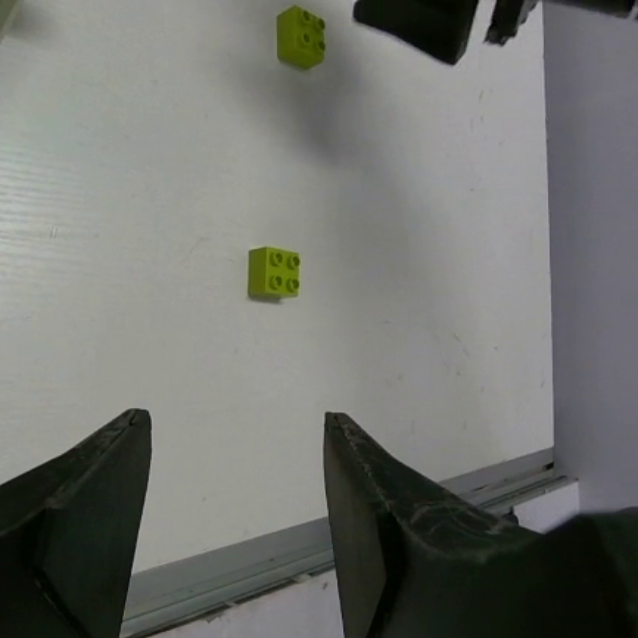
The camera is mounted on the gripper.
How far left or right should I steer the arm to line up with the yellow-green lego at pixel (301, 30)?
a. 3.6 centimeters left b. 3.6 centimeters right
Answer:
b.
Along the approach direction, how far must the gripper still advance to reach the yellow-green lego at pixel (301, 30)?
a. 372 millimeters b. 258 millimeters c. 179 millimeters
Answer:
a.
